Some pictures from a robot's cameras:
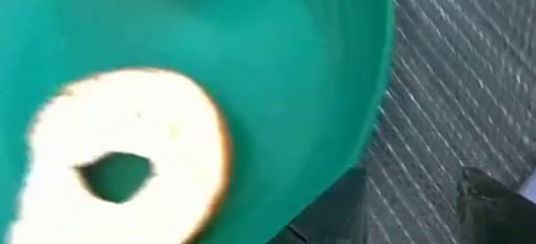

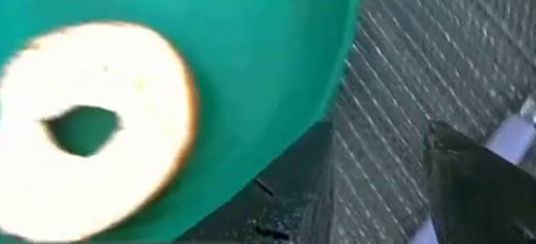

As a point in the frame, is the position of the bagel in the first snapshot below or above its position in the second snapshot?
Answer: below
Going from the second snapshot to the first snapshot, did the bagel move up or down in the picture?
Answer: down
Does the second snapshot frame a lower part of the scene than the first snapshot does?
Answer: yes
